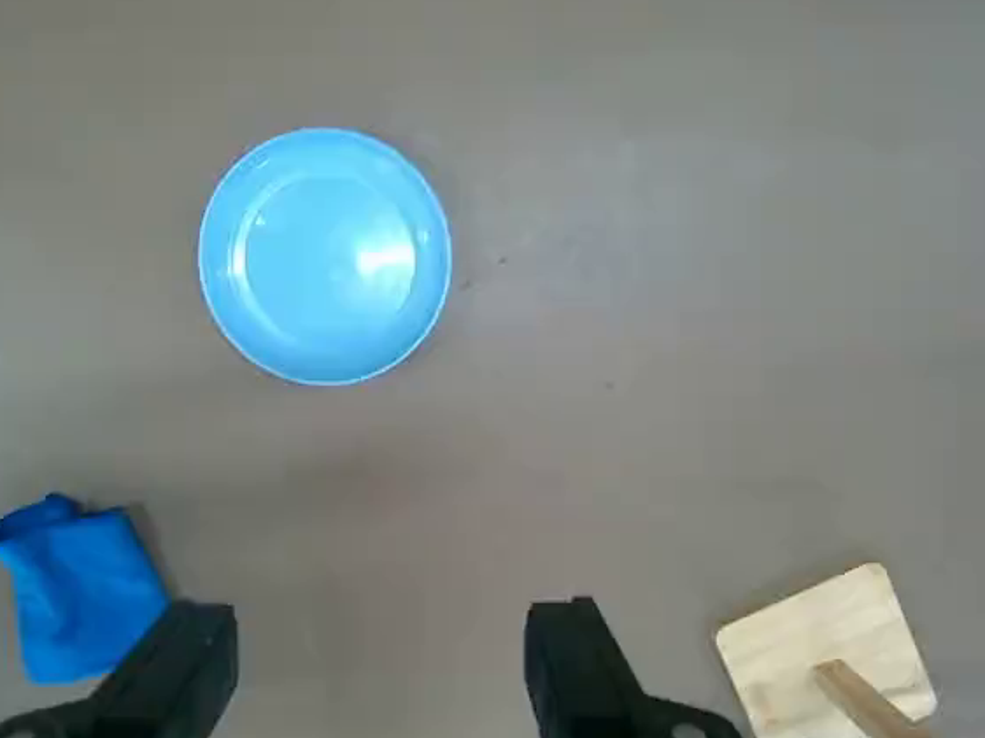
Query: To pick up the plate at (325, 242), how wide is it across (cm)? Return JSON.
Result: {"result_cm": 19.6}
